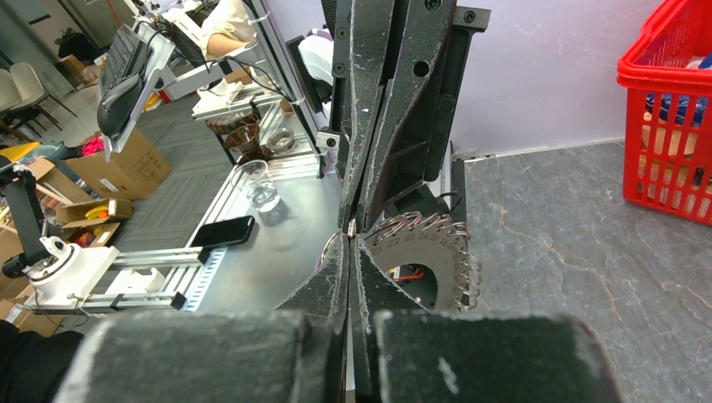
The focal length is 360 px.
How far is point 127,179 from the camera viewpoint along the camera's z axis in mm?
2636

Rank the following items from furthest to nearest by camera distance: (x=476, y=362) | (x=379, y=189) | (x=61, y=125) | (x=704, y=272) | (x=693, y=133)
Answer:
(x=61, y=125), (x=704, y=272), (x=693, y=133), (x=379, y=189), (x=476, y=362)

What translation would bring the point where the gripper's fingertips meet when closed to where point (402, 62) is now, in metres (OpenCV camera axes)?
(0.024, -0.083, 0.019)

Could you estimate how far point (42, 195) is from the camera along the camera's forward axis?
2.543m

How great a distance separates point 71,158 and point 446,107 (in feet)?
11.046

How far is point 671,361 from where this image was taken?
40.5cm

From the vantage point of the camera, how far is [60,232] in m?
2.474

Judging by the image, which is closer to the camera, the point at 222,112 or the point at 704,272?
the point at 704,272

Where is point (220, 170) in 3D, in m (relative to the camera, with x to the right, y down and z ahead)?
(-1.004, -0.235, 2.703)

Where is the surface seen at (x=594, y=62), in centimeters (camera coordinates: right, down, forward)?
(42.5, -24.8, 63.6)

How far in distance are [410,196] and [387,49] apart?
34.7cm

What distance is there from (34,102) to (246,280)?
5.641 meters

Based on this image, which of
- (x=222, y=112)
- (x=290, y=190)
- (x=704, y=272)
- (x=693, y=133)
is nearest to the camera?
(x=693, y=133)

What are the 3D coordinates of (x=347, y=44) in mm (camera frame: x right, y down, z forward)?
(-4, -83, 190)

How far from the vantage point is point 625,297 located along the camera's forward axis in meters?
0.466

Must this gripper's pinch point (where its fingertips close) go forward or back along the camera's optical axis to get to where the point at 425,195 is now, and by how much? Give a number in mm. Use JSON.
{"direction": "forward", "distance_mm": 362}

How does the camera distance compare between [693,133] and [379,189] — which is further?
[693,133]

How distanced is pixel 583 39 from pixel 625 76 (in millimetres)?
255

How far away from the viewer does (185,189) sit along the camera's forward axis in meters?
2.679

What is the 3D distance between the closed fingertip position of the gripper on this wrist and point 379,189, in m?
0.028

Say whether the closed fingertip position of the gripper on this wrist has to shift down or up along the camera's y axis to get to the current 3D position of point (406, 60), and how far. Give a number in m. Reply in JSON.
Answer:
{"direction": "up", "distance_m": 0.083}

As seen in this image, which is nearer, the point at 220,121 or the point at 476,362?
the point at 476,362

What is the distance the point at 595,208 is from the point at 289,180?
63.1 cm

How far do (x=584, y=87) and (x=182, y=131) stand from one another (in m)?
3.557

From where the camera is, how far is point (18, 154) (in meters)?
3.047

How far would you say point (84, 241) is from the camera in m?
2.465

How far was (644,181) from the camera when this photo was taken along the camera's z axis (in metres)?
0.509
